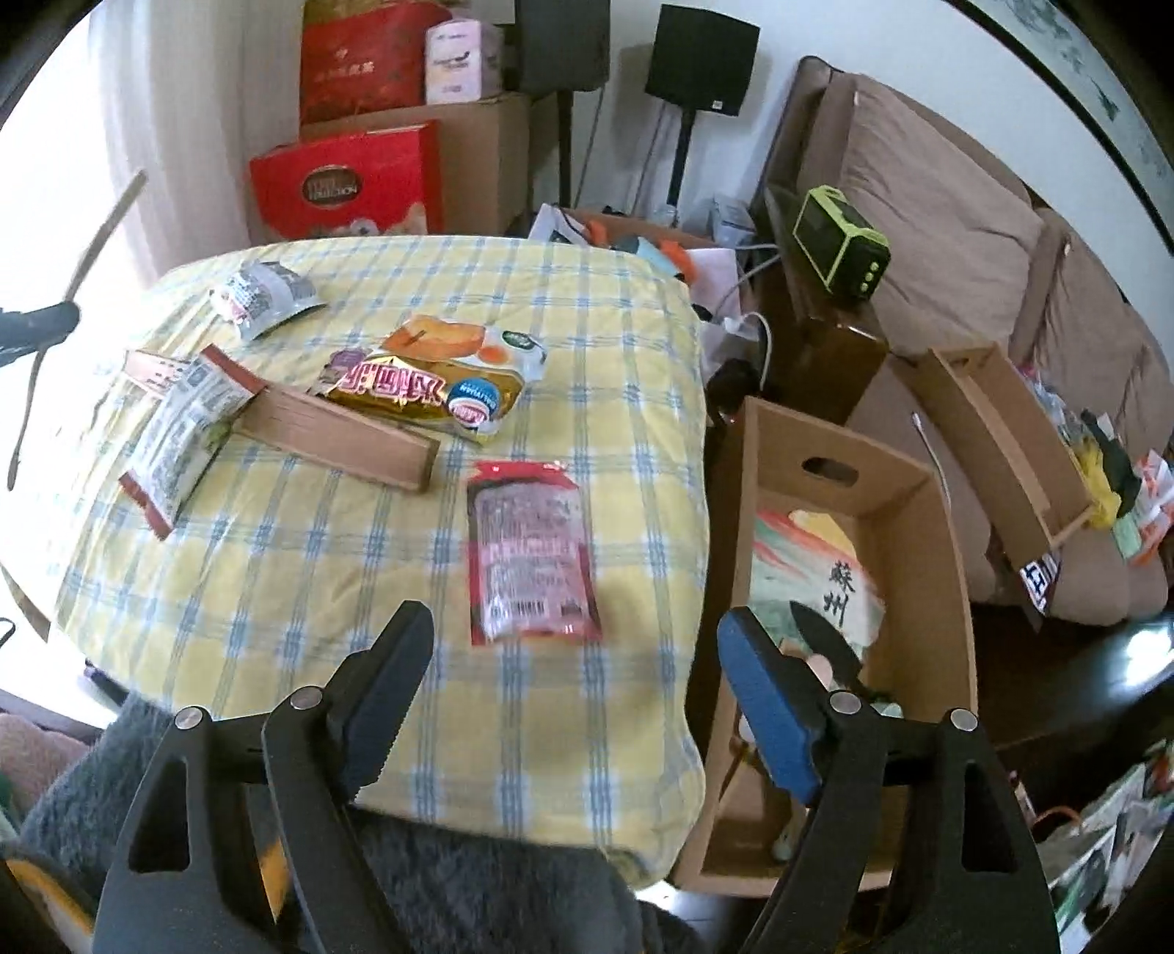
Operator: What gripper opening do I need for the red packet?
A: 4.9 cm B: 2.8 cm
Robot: A: 4.9 cm
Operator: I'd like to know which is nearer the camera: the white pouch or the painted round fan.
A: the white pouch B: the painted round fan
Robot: A: the white pouch
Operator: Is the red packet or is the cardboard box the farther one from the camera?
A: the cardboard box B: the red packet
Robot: A: the cardboard box
